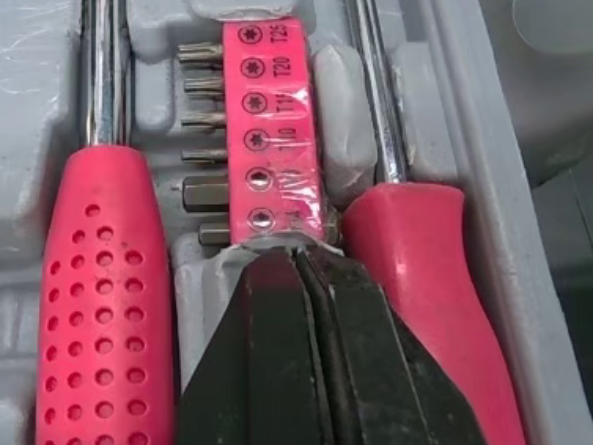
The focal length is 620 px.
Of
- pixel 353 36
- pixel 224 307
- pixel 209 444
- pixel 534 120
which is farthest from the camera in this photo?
pixel 534 120

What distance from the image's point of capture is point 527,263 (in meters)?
0.11

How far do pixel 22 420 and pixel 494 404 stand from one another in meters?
0.07

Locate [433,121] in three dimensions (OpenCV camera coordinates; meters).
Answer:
(0.026, -0.020, 0.122)

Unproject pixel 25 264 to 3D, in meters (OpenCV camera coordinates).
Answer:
(-0.047, 0.007, 0.104)

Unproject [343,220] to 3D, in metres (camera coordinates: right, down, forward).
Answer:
(0.008, 0.000, 0.113)

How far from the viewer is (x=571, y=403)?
3.91 inches

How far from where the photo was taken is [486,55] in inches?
4.83

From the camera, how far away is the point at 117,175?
104 millimetres

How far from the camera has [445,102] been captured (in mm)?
123

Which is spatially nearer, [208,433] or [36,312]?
[208,433]

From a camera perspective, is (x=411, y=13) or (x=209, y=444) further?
(x=411, y=13)

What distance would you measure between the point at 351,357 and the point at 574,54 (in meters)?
0.23

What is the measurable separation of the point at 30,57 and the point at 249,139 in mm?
45

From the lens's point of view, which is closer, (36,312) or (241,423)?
(241,423)

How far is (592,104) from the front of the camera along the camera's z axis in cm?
25.6

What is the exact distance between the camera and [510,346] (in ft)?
0.34

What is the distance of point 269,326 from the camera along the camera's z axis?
7.2 centimetres

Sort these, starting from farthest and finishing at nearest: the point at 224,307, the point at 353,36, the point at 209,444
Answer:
the point at 353,36 > the point at 224,307 > the point at 209,444

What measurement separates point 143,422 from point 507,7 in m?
0.26

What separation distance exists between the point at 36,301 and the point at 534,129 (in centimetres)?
22.9

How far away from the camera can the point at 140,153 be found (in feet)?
0.38

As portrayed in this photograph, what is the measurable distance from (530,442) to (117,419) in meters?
0.06
